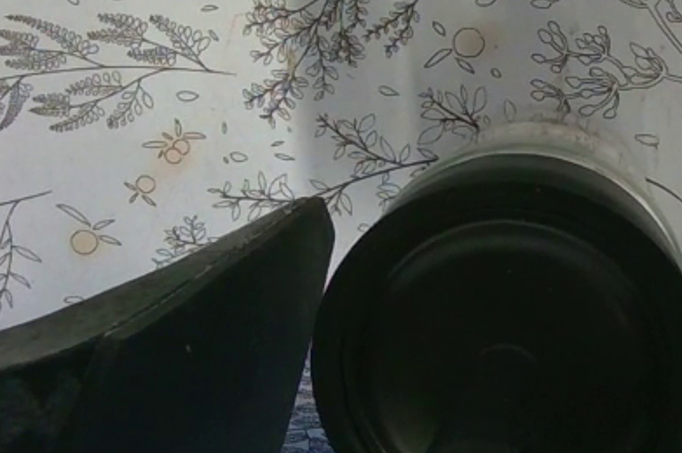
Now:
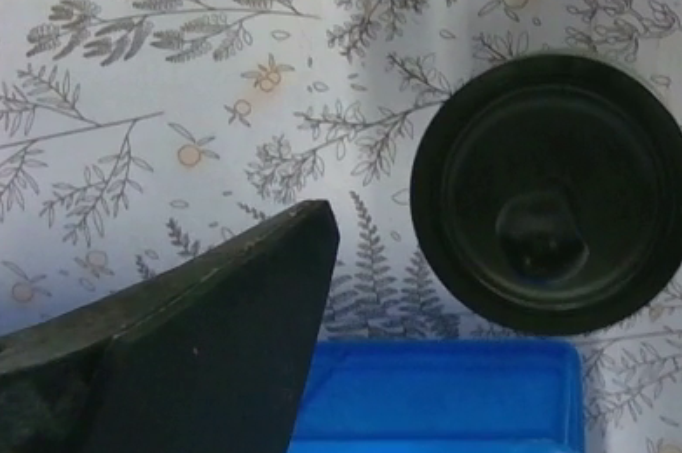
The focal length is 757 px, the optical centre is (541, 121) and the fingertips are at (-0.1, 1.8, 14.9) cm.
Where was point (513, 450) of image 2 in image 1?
out of view
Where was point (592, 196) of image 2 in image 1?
[559, 371]
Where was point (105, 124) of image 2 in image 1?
out of view
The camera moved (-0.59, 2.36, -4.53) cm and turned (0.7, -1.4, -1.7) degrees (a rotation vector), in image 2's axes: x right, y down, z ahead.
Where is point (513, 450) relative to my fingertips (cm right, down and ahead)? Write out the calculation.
Same point in image 1: out of view, so can't triangulate
Depth by eye ≈ 19.2 cm
Right of the camera = (x - centre x) × depth / focal length = (513 - 541) × 19.2 / 757 = -0.7 cm
Down from the camera = (y - centre y) × depth / focal length = (450 - 121) × 19.2 / 757 = 8.3 cm
From the fingertips = (right, down, depth) - fingertips = (-0.7, 8.3, 19.2) - (-0.1, 1.8, 14.9) = (-0.6, 6.5, 4.3) cm
Between the fingers? no
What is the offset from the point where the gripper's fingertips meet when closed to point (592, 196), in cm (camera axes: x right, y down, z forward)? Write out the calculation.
Same point in image 1: (559, 371)
Lens distortion: small
Corrected for the turn = (559, 371) rotated by (-0.7, 1.4, 1.7) degrees = (570, 382)
Disparity in y = 382 - 196 = 186 px
Pixels from centre = 382 - 121 = 261 px
Depth = (focal length × move down - pixels from centre × move ahead) / disparity = (757 × 2.36 - 261 × (-4.53)) / 186 = (1786.52 - (-1182.33)) / 186 = 2968.85 / 186 = 16.0 cm
Right of the camera = (x - centre x) × depth / focal length = (592 - 541) × 16.0 / 757 = 1.1 cm
Down from the camera = (y - centre y) × depth / focal length = (196 - 121) × 16.0 / 757 = 1.6 cm
From the fingertips = (right, down, depth) - fingertips = (1.1, 1.6, 16.0) - (-0.1, 1.8, 14.9) = (1.2, -0.2, 1.1) cm
Between the fingers? maybe
